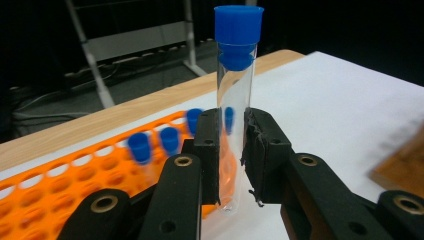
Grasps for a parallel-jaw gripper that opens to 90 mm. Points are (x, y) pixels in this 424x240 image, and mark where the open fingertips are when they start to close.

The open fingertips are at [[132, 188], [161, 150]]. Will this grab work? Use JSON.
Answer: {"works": true}

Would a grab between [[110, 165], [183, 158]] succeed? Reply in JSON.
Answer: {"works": true}

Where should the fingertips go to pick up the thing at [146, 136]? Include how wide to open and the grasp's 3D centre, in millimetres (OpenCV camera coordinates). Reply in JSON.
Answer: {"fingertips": [[121, 177], [170, 159]], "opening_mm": 38, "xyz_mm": [-49, 36, 163]}

